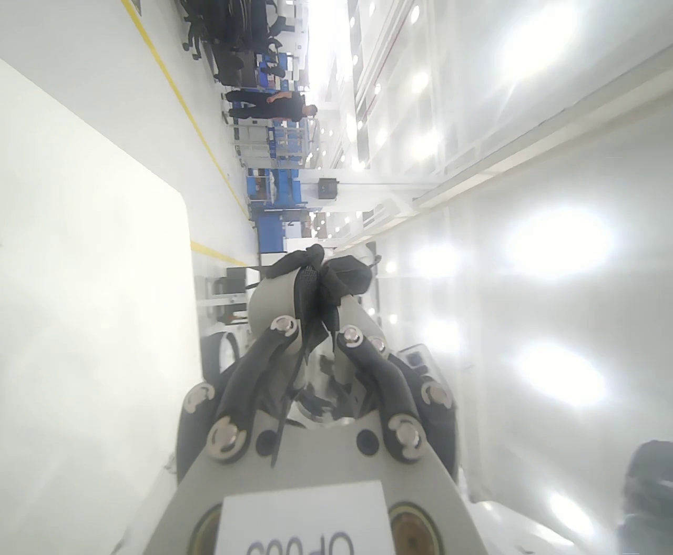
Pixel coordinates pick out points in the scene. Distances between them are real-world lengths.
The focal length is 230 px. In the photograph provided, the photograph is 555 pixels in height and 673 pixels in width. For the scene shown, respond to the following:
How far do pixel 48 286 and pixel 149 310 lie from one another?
0.20 meters

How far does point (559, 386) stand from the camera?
5.16 metres

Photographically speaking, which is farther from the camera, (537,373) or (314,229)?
(314,229)

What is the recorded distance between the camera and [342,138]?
851.3 centimetres

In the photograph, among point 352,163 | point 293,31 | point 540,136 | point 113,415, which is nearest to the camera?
point 113,415

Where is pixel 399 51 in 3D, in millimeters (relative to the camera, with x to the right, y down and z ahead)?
(2503, -7378, 7702)

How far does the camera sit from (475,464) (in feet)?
24.56

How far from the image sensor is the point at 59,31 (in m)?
1.05

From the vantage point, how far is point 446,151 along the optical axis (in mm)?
7108

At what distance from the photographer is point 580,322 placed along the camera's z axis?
15.393 ft

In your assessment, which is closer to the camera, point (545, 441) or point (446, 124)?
point (545, 441)

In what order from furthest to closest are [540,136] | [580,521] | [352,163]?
[352,163], [580,521], [540,136]

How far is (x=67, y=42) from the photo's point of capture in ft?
3.58

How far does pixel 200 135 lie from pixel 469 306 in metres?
7.90

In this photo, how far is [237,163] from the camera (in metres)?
5.54

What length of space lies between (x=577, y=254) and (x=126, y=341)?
6.86m

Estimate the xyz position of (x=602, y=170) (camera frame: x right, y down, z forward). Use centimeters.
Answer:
(493.3, -186.3, 414.8)

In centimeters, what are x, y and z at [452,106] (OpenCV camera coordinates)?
(365.6, -478.9, 662.9)

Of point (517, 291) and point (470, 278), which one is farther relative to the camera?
point (470, 278)

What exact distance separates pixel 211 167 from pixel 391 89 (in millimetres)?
7941

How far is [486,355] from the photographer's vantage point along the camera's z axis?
6824 mm

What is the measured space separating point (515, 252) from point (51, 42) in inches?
301.63

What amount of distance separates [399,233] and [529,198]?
14.267 ft
